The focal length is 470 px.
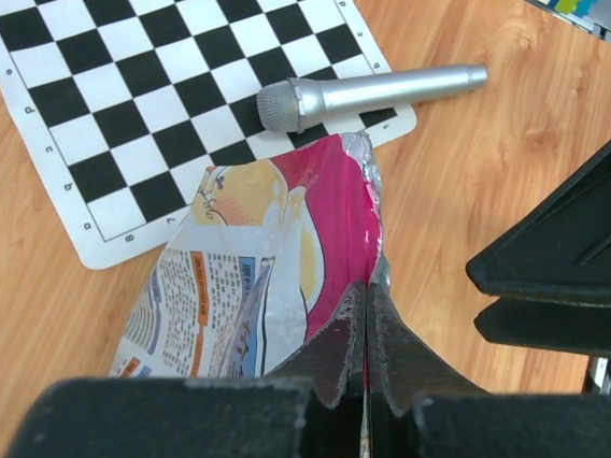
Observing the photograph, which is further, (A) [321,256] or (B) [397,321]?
(A) [321,256]

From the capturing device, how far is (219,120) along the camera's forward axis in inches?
17.78

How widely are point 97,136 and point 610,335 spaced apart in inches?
16.70

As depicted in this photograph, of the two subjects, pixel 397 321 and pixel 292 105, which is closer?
pixel 397 321

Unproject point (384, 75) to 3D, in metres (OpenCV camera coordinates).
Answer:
(0.076, -0.145, 0.437)

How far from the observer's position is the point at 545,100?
493mm

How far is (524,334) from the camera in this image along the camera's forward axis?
0.186 metres

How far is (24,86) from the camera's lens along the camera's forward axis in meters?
0.441

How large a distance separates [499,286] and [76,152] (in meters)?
0.397

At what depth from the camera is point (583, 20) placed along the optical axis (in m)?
0.540

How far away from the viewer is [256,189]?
194 mm

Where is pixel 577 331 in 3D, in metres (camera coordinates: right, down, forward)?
(0.113, 0.043, 0.179)

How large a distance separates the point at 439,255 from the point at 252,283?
0.295 m

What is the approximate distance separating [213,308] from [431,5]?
17.00 inches

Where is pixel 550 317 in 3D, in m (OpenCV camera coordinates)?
(0.104, 0.038, 0.185)

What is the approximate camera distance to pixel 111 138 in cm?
43.9

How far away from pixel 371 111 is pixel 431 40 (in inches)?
4.47

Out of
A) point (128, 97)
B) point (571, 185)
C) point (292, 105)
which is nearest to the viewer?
point (571, 185)

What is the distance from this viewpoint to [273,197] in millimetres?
185

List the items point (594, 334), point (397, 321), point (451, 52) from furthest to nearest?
1. point (451, 52)
2. point (594, 334)
3. point (397, 321)

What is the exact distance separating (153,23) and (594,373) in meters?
0.559

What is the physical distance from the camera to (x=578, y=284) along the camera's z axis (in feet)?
0.446

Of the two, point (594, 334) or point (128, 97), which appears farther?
point (128, 97)
